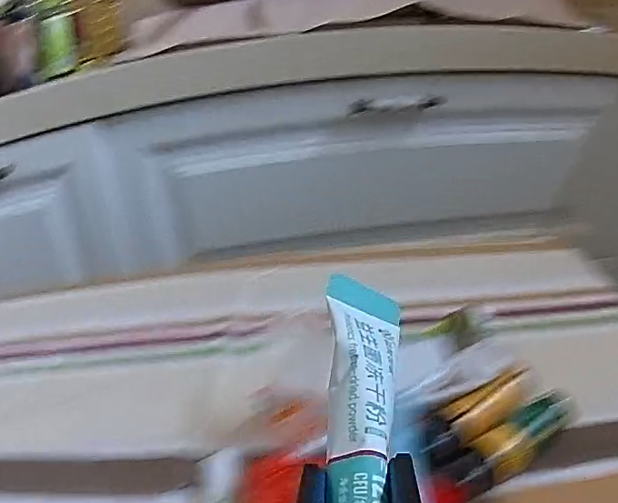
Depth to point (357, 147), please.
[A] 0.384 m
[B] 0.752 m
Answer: B
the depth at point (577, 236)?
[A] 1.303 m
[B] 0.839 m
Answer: B
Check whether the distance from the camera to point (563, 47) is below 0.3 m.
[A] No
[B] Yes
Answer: A
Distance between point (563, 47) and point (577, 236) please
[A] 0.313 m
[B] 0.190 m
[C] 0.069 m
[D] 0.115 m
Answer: A
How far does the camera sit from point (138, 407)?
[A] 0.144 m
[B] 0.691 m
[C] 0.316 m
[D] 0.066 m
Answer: C
